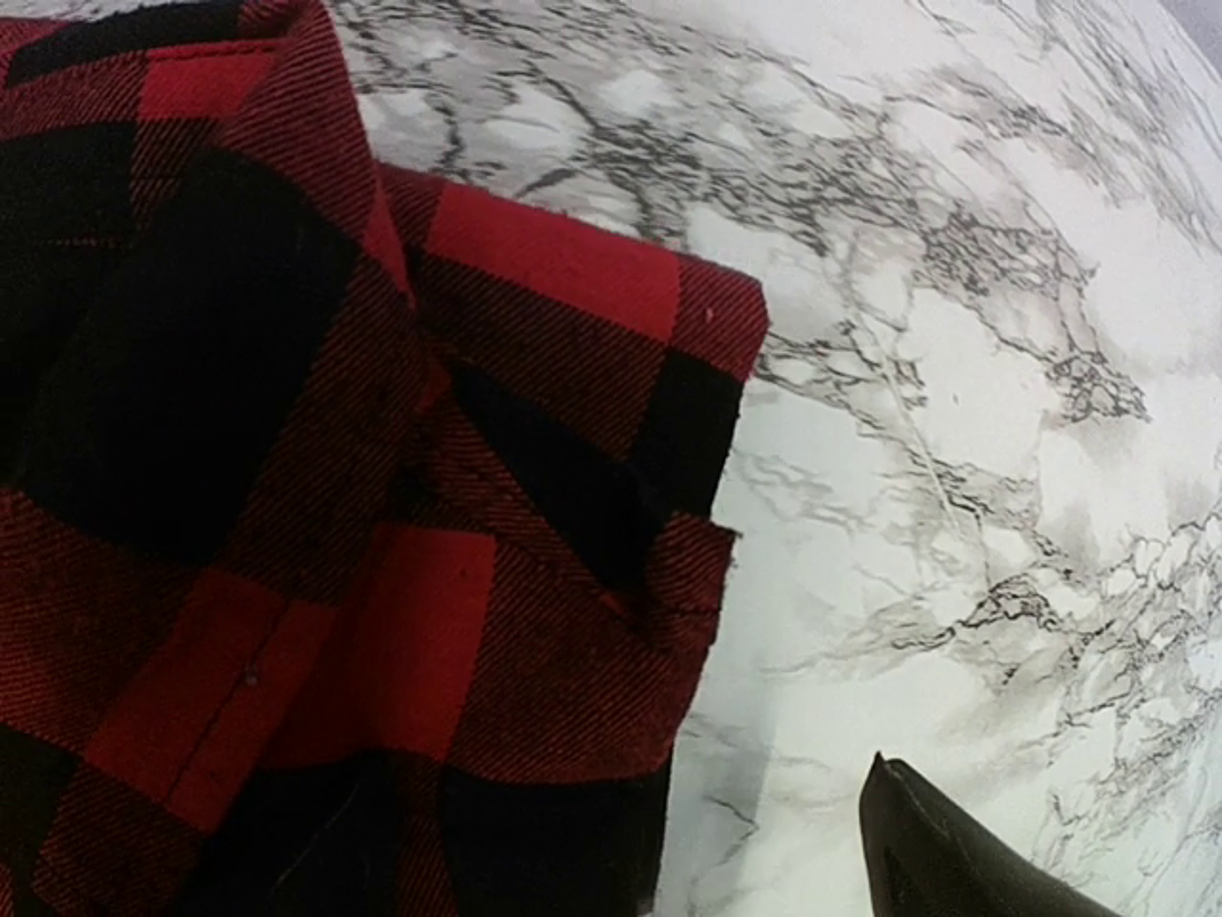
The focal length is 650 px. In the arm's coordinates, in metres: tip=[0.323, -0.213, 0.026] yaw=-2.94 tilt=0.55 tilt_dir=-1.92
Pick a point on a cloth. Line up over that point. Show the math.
Cloth: pixel (375, 568)
Going straight down, the gripper lands at: (618, 792)
Error right in the picture: about -0.037 m
Error up in the picture: about 0.039 m
Picture right, in the arm's axes = (cos(yaw), sin(yaw)) = (cos(-2.94), sin(-2.94)) = (-0.980, -0.200)
Picture up, in the arm's axes = (-sin(yaw), cos(yaw)) = (0.200, -0.980)
Move = error right * picture right + error up * picture up = -0.037 * (-0.980, -0.200) + 0.039 * (0.200, -0.980) = (0.044, -0.031) m
Goal = tip + move = (0.323, -0.213) + (0.044, -0.031) = (0.367, -0.244) m
Length of the move = sqrt(0.044^2 + (-0.031)^2) = 0.054 m
Lined up to begin with (within 0.02 m)? 0.054 >= 0.02, so no
